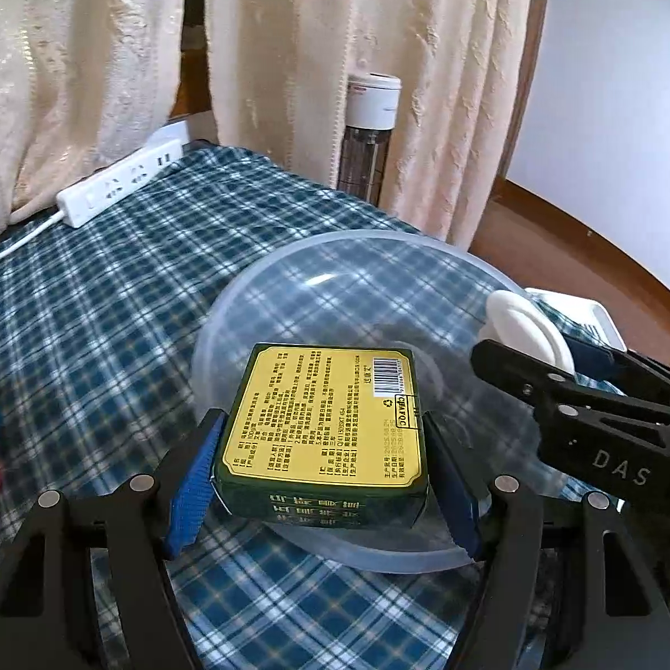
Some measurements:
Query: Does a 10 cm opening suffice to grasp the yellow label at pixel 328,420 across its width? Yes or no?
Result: yes
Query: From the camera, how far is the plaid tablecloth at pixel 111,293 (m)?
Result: 0.240 m
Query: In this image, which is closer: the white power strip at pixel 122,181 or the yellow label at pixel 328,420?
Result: the yellow label
